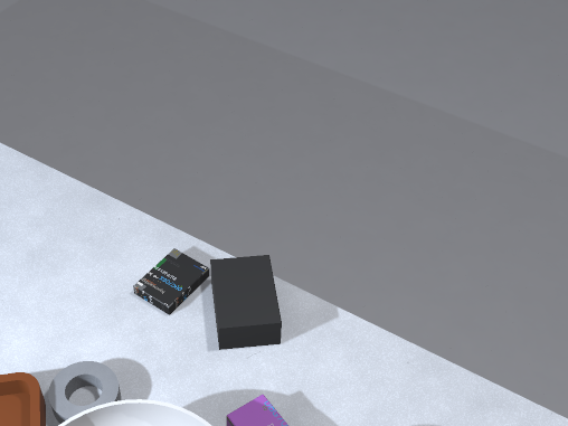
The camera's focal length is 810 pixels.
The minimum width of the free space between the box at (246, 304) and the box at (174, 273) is 0.6 cm.
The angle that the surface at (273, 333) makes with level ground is 90 deg.
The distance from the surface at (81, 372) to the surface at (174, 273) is 14.0 cm.
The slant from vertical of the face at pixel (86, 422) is 11 deg.
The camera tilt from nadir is 45 deg.
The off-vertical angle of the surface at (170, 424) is 24 deg.
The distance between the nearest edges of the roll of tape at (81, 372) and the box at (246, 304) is 9.7 cm.
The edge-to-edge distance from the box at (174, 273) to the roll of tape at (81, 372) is 8.6 cm.
